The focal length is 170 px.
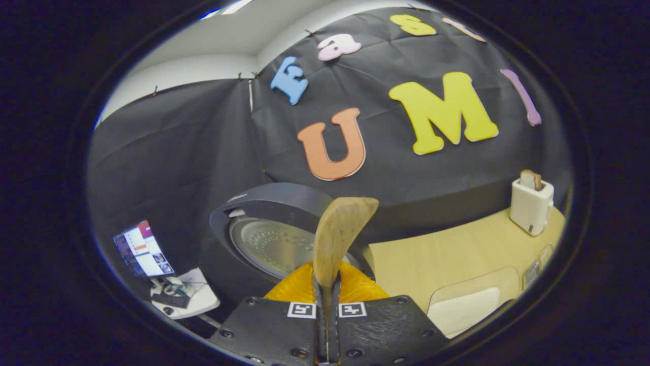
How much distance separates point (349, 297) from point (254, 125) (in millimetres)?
1049

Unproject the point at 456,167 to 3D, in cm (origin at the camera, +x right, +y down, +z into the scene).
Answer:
(48.1, -12.5, 45.1)

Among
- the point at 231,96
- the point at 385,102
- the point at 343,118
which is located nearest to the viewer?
the point at 385,102

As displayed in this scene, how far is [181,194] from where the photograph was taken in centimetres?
67.8

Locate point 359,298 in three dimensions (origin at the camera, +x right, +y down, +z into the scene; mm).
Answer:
(22, 67, 80)

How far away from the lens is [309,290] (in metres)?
0.09

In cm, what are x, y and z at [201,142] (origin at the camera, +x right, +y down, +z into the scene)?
(-61.2, -31.9, 63.7)

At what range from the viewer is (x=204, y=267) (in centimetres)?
74.2

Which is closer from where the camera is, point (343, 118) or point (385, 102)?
point (385, 102)

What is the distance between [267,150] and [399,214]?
2.508 feet

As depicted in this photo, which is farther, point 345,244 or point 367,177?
point 367,177

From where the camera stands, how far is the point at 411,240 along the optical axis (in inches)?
22.38

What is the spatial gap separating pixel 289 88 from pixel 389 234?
970 mm

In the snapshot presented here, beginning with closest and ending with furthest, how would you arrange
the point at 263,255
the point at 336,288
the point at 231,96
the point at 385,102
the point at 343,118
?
1. the point at 336,288
2. the point at 263,255
3. the point at 385,102
4. the point at 343,118
5. the point at 231,96

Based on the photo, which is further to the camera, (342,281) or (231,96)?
(231,96)

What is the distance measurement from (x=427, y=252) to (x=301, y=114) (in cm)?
86.7

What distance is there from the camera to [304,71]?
627mm

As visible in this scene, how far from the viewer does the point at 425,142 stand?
0.49m

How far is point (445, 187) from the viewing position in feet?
1.63

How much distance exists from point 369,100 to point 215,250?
3.684 feet

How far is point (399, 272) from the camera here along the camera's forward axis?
0.44 m

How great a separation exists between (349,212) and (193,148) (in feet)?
3.06

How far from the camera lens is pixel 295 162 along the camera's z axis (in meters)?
0.82
